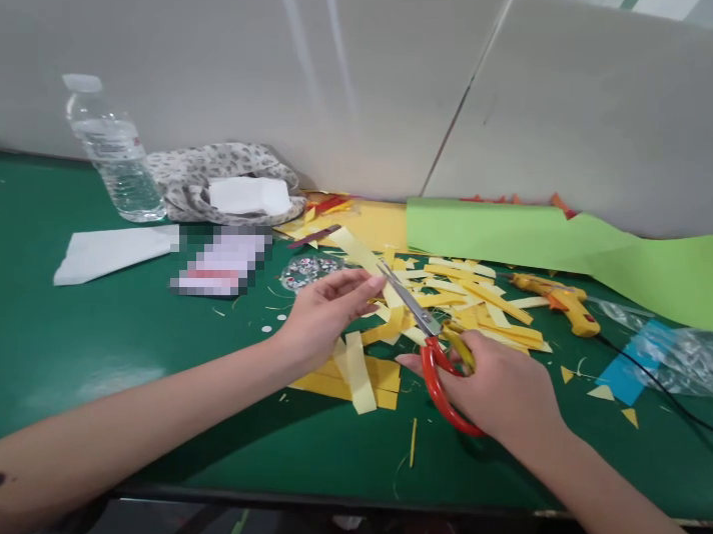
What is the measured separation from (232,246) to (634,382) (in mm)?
520

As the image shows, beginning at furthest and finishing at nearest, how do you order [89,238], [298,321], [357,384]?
1. [89,238]
2. [357,384]
3. [298,321]

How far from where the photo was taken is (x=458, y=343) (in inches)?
11.04

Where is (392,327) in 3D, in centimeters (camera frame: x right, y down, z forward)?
(4.0, 8.8, 35.0)

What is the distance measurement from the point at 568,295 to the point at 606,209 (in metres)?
0.361

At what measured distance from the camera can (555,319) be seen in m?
0.414

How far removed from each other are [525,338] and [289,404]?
275mm

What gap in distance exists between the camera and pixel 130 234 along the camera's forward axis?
438mm

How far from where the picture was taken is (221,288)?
34.4 centimetres

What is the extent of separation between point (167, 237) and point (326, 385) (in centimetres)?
33.5

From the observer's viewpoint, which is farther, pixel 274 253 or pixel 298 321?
pixel 274 253

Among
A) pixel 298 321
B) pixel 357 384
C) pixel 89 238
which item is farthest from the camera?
pixel 89 238

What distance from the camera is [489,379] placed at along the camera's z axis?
23.9 centimetres

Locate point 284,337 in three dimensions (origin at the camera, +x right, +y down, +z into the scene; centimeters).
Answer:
(-5.6, 7.2, 24.5)

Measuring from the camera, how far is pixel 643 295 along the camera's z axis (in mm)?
475

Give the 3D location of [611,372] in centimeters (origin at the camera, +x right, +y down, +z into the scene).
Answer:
(28.9, 15.8, 35.6)

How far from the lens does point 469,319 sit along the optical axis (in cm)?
38.0

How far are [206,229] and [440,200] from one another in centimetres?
44.1

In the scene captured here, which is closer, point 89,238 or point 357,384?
point 357,384

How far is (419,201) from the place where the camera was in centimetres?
62.7

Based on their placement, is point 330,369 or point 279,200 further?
point 279,200

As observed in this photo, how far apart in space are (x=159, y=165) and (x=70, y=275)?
278 mm

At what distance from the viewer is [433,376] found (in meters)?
0.241
